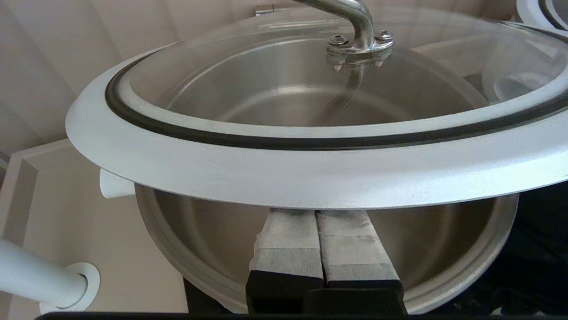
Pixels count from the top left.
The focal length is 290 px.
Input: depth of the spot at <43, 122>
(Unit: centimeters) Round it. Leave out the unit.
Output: 39
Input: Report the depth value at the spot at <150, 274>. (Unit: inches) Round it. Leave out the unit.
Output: 12
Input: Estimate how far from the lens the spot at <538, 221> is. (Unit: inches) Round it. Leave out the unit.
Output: 14
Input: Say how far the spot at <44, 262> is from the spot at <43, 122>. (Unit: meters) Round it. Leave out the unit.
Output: 0.23
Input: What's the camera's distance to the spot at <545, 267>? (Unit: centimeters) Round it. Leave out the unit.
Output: 31
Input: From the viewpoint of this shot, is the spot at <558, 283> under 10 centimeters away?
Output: nope
